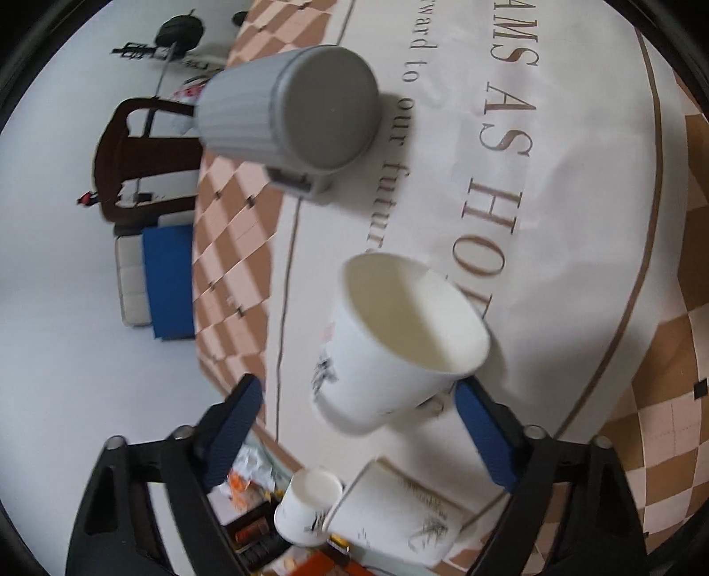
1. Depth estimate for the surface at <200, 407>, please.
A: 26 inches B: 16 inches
A
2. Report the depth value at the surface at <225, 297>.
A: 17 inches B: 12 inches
B
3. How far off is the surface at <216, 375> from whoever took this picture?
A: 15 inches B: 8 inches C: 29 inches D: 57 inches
A
